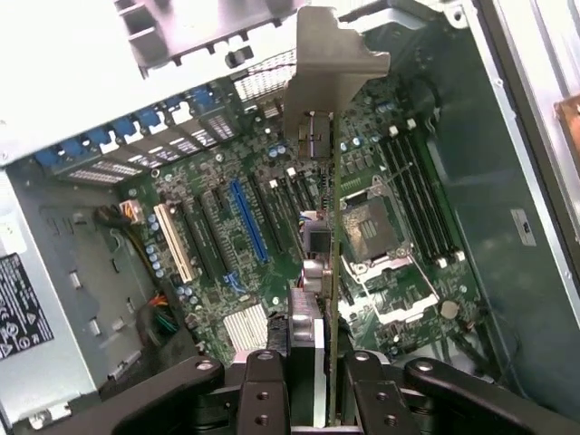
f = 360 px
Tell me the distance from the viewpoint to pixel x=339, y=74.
~9.8 centimetres
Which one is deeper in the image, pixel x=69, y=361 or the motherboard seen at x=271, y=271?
The motherboard seen at x=271, y=271
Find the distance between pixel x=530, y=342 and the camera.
~32.3 centimetres
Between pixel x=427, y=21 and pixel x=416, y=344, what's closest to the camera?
Pixel x=427, y=21
